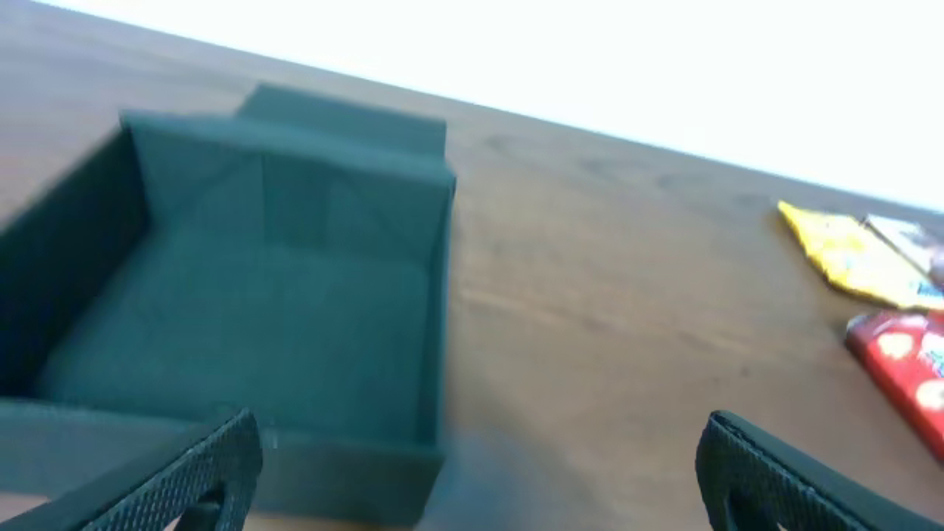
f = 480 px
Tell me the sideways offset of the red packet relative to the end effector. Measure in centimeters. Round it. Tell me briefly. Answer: Just about 33 centimetres to the right.
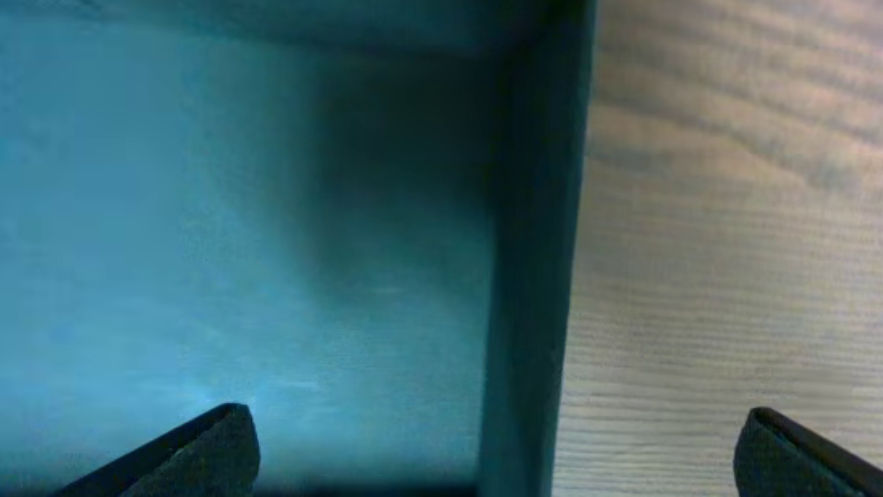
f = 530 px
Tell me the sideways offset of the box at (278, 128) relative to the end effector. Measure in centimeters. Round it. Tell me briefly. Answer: Just about 7 centimetres to the left.
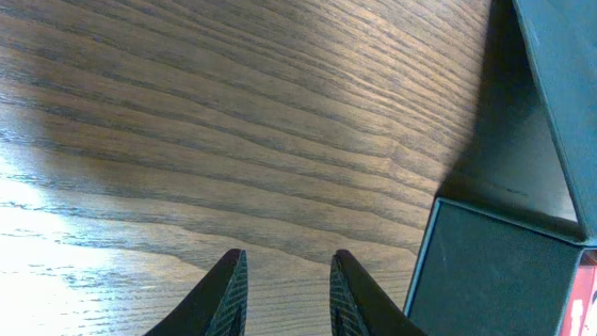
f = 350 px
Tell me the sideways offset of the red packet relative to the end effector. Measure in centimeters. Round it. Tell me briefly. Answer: Just about 17 centimetres to the right.
